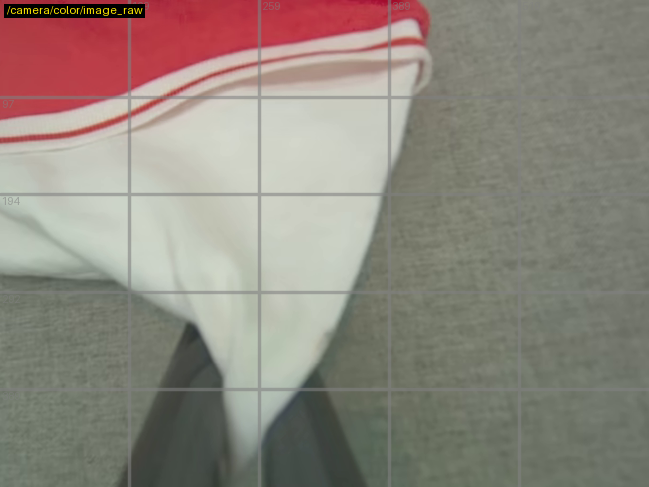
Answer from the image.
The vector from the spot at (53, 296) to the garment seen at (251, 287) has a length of 7.5 cm.
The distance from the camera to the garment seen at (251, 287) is 9.4 cm.
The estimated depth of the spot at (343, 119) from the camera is 12.2 cm.
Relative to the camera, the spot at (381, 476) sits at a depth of 11.0 cm.
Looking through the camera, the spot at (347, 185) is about 11.3 cm away.
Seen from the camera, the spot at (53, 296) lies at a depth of 12.8 cm.
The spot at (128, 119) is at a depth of 12.4 cm.
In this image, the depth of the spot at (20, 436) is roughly 11.8 cm.
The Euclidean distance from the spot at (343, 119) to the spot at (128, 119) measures 6.0 cm.
